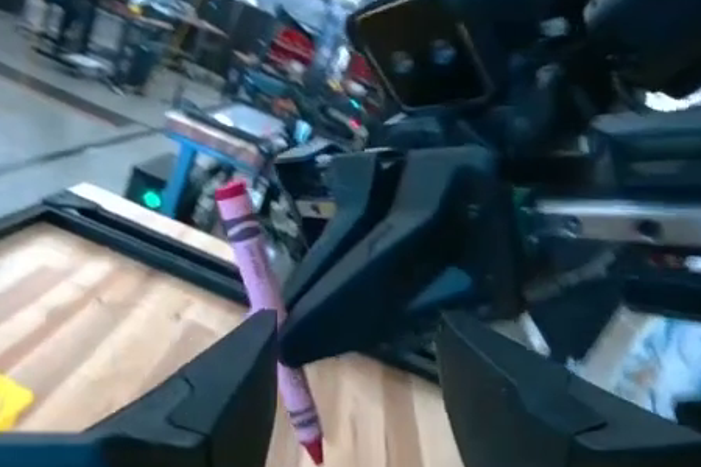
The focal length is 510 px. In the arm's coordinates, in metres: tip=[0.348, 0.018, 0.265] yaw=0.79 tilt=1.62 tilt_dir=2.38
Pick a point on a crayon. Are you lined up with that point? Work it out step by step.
Crayon: at (243, 231)
Going straight down, the gripper lands: below the image
Error right in the image ~ -0.033 m
Error up in the image ~ 0.029 m
Image right, in the arm's axes = (cos(yaw), sin(yaw)) = (cos(0.79), sin(0.79)) = (0.704, 0.710)
Image up, in the arm's axes = (-sin(yaw), cos(yaw)) = (-0.710, 0.704)
Move = error right * image right + error up * image up = -0.033 * (0.704, 0.710) + 0.029 * (-0.710, 0.704) = (-0.044, -0.003) m
Target = tip + move = (0.348, 0.018) + (-0.044, -0.003) = (0.304, 0.015) m
Length of the move = sqrt((-0.044)**2 + (-0.003)**2) = 0.044 m
Lined up (within 0.02 m)? 0.044 >= 0.02, so no
